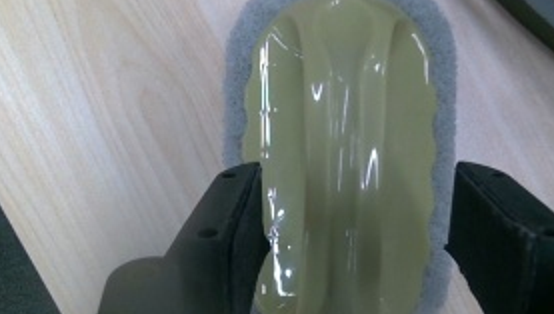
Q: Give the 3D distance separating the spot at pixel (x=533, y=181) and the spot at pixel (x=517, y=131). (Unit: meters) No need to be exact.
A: 0.02
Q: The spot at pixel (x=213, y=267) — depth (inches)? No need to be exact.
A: 3
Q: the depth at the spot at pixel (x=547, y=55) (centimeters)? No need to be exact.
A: 16
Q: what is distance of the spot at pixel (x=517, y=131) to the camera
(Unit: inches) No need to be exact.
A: 6
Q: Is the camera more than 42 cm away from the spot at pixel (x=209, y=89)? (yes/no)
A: No.
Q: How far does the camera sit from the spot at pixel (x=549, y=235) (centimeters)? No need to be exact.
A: 7
